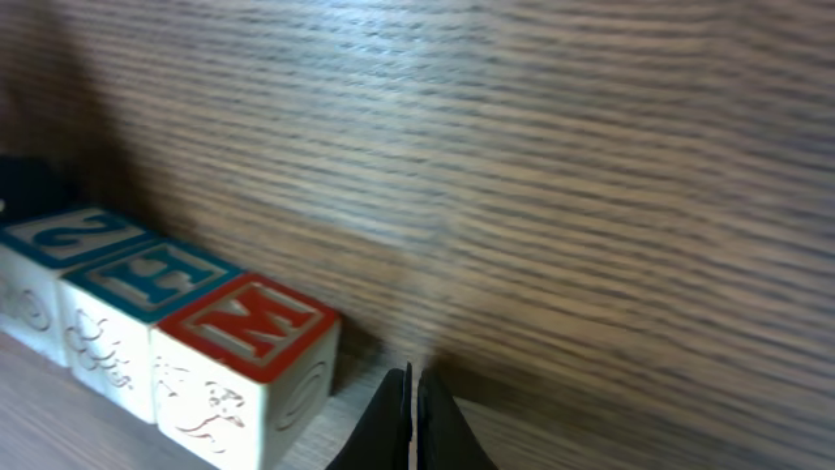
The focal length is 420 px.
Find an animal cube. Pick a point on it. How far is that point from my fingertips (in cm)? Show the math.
Where the fingertips would meet: pixel (412, 389), depth ~ 9.5 cm
Animal cube: pixel (244, 346), depth ~ 9.0 cm
Forward = object depth - fingertip depth = 9.0 - 9.5 = -0.5 cm
Right of the fingertips ~ -3.6 cm
Down from the fingertips ~ -1.1 cm
Straight-line distance = sqrt(forward**2 + right**2 + down**2) = sqrt((-0.5)**2 + (-3.6)**2 + (-1.1)**2) = 3.8 cm
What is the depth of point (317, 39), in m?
0.085
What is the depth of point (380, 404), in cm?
7.4
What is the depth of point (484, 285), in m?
0.088
